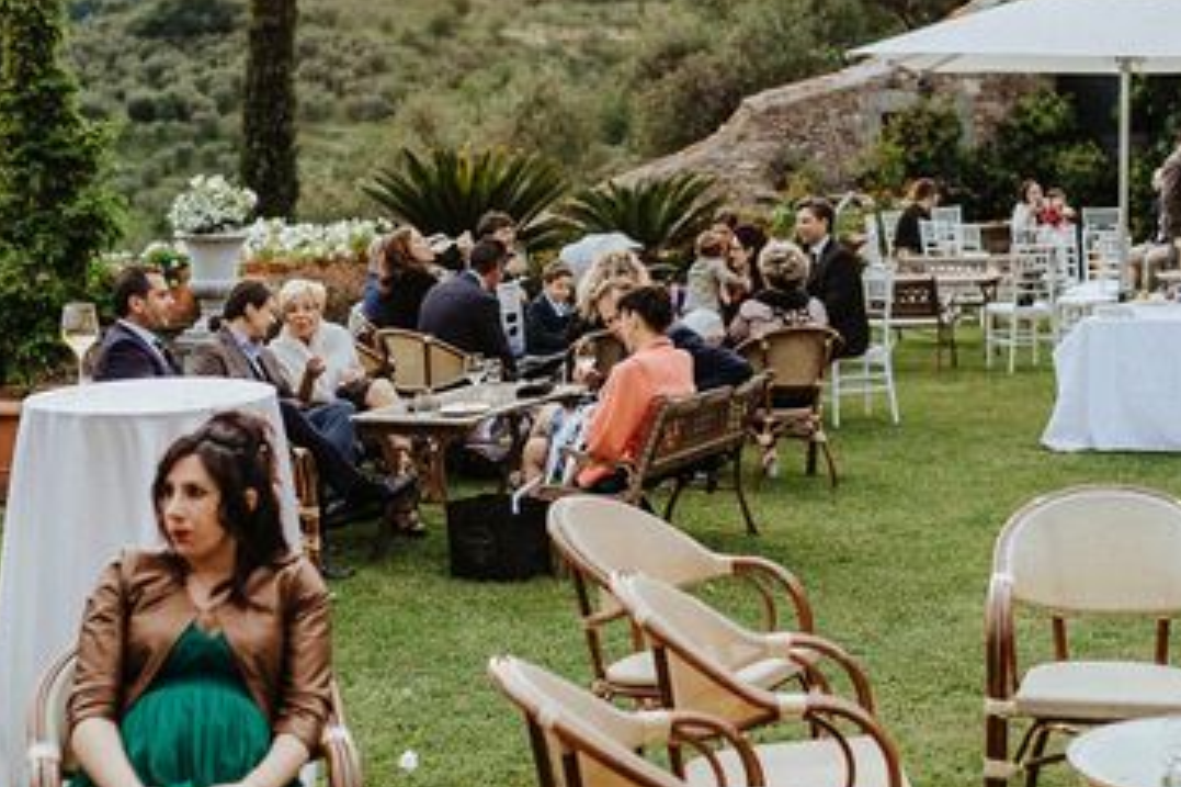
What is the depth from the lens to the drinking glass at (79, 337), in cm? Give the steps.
Edge pixels: (80, 301), (84, 383)
Real size across the view ≈ 31.4 cm
Size in pixels = sqrt((84 - 80)^2 + (383 - 301)^2) = 82 px
Focal length ≈ 1820 px
Depth = focal length * real size / size in pixels = 1820 * 31.4 / 82 = 696.9 cm
